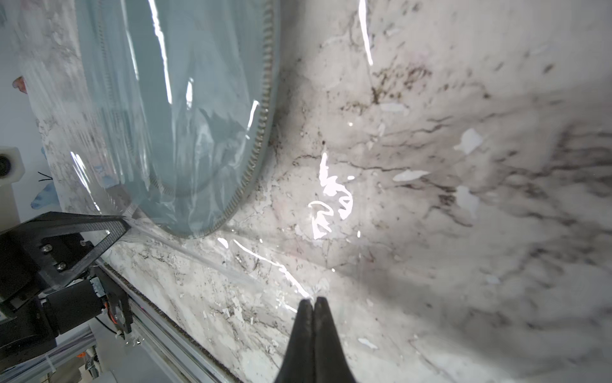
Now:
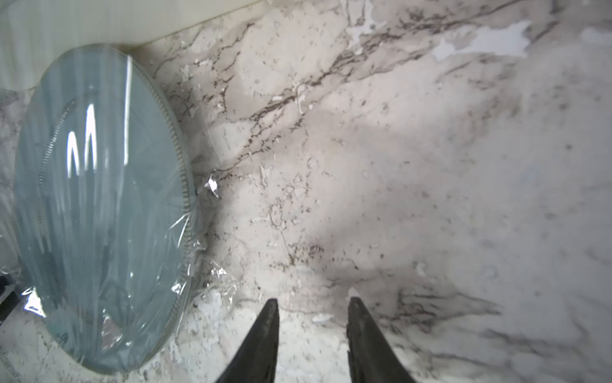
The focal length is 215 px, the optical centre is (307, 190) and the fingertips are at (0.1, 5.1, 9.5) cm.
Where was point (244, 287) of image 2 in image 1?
[303, 140]
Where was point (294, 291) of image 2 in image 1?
[373, 141]
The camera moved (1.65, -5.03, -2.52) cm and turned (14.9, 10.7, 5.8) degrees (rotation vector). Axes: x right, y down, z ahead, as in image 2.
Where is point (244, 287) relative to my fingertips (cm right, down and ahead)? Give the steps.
In image 1: (303, 140)
Lens distortion: small, but non-square pixels can throw off triangulation
Depth by eye ≈ 13.5 cm
Right of the camera ≈ -4.0 cm
Down from the camera ≈ 5.7 cm
From the fingertips = (right, down, depth) - fingertips = (-4.0, 5.7, 13.5) - (0.1, 5.1, 9.5) = (-4.1, 0.6, 4.0) cm
Is that point where the fingertips would close? no
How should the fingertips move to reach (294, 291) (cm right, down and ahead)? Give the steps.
In image 1: (373, 141)
Lens distortion: small, but non-square pixels can throw off triangulation
Depth by eye ≈ 12.2 cm
Right of the camera ≈ -0.7 cm
Down from the camera ≈ 5.4 cm
From the fingertips = (right, down, depth) - fingertips = (-0.7, 5.4, 12.2) - (0.1, 5.1, 9.5) = (-0.8, 0.3, 2.7) cm
Is that point where the fingertips would close? no
